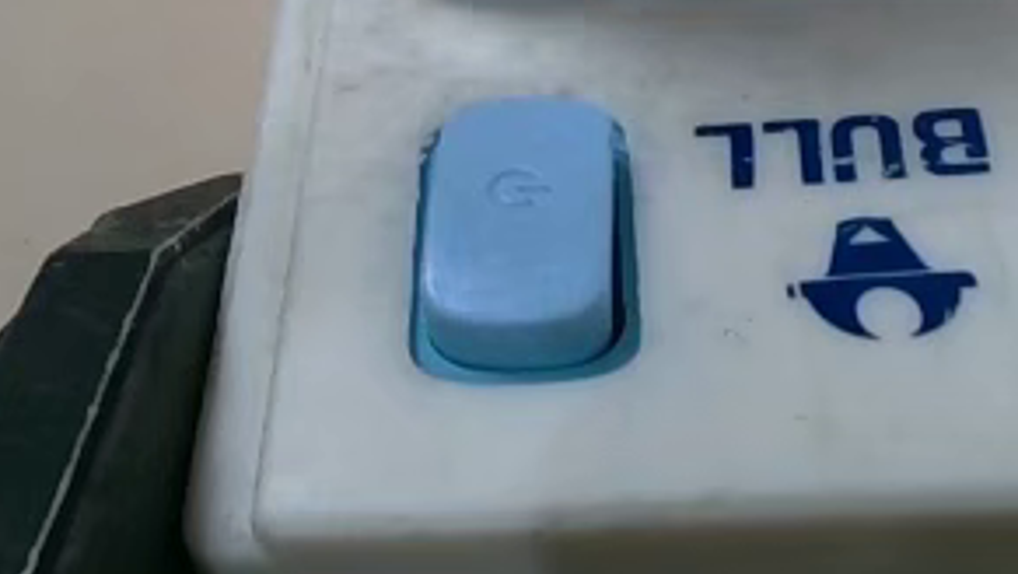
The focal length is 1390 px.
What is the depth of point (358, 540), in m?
0.066
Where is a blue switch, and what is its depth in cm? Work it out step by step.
Position in the image: (519, 288)
Edges: (421, 238), (617, 238)
Span in the image = 617 - 421 = 196 px
Actual span ~ 1.1 cm
Depth = focal length * actual span / span in the image = 1390 * 1.1 / 196 = 7.8 cm
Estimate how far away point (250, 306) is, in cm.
7.5
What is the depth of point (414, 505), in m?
0.067
